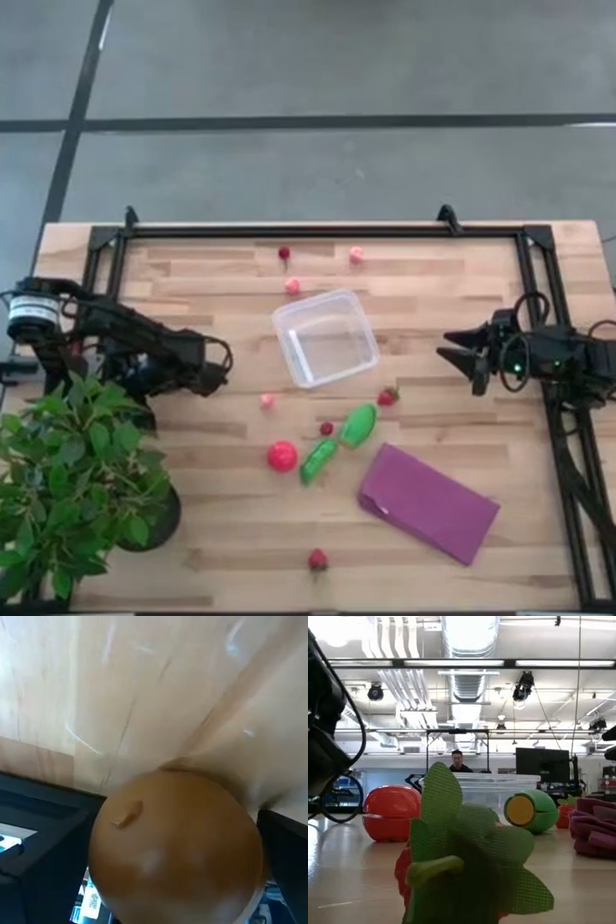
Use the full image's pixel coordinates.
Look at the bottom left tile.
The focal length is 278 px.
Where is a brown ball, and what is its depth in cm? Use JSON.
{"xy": [174, 848], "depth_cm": 7.4}
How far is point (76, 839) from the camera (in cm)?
8.8
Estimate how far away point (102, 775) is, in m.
0.106
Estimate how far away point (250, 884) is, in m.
0.080
